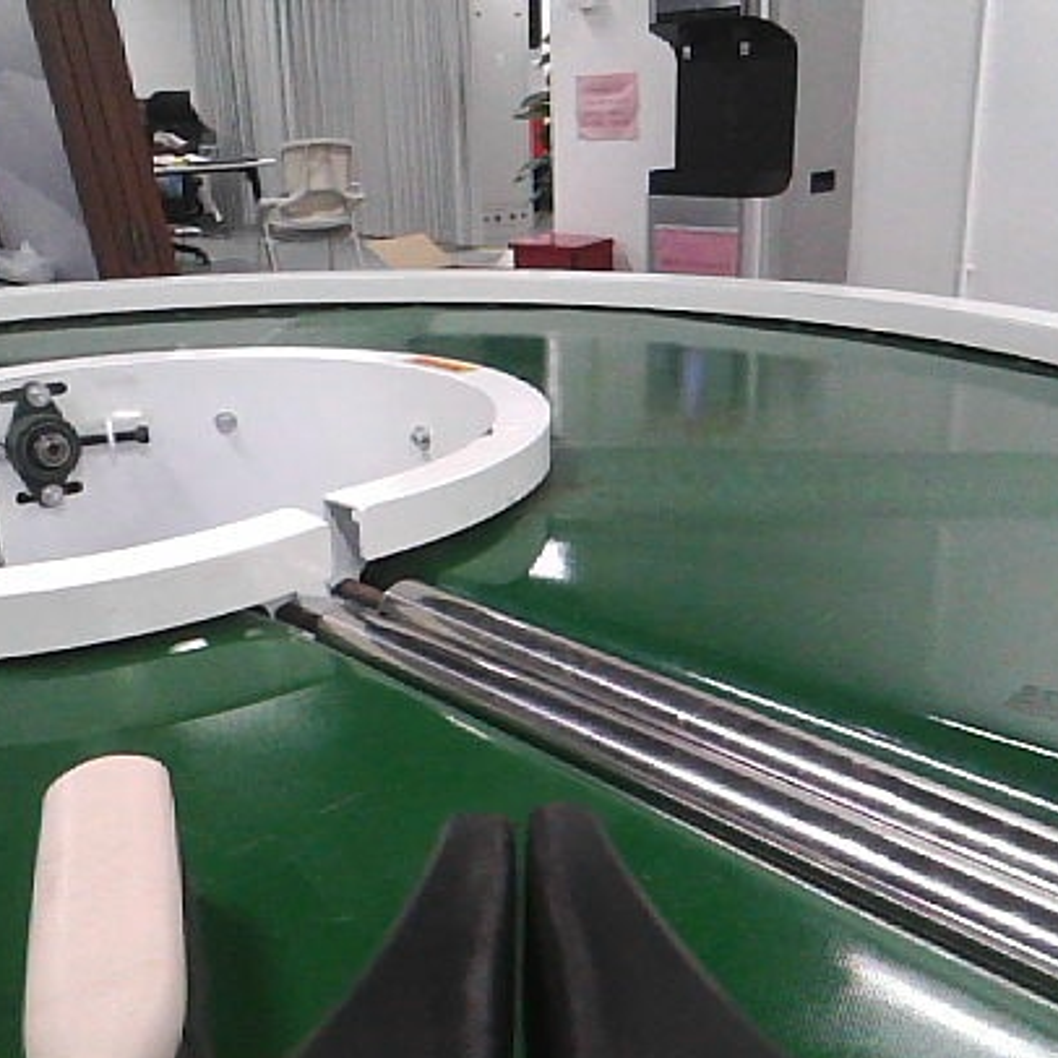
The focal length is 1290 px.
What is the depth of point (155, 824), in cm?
37.1
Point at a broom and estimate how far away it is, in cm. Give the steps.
Position in the image: (102, 975)
Edge pixels: (24, 999), (185, 1012)
Size in the image = sqrt((185 - 24)**2 + (1012 - 999)**2) = 162 px
Physical size ~ 4.0 cm
Distance = focal length * physical size / size in the image = 1290 * 4.0 / 162 = 31.9 cm
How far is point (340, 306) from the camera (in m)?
1.67
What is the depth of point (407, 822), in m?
0.47
